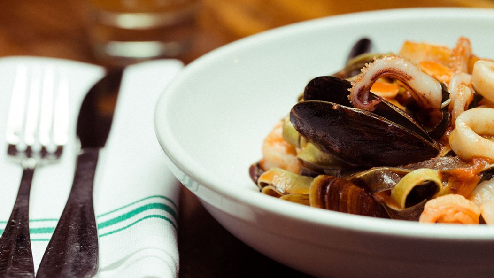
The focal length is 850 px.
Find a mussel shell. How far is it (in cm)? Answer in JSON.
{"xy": [359, 135], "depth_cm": 35.6}
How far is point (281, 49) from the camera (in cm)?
50.5
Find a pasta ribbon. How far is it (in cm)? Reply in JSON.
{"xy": [414, 182], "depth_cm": 34.4}
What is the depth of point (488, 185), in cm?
36.1
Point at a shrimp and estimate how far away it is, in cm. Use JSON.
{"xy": [450, 210], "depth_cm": 32.4}
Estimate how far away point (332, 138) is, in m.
0.36
